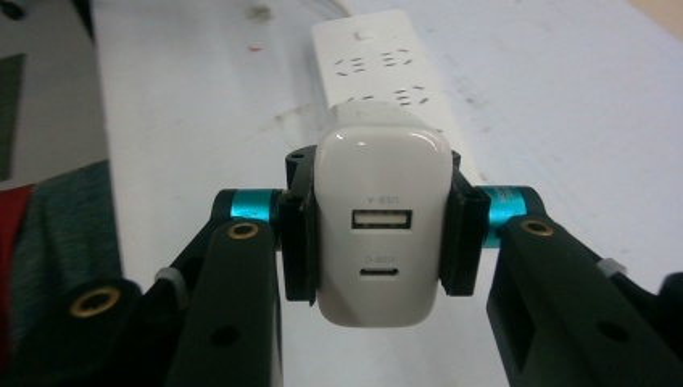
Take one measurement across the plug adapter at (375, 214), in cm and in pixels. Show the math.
Physical size ≈ 3.3 cm
Edge pixels: (318, 214), (443, 214)
Apparent size = 443 − 318 = 125 px
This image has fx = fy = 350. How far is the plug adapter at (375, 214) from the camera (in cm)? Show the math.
Distance from the camera = focal length × physical size / apparent size = 350 × 3.3 / 125 = 9.2 cm
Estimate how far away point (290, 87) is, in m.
0.31
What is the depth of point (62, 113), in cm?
120.8
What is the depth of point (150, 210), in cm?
26.0
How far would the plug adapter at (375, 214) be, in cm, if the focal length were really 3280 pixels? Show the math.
Distance from the camera = focal length × physical size / apparent size = 3280 × 3.3 / 125 = 86.6 cm
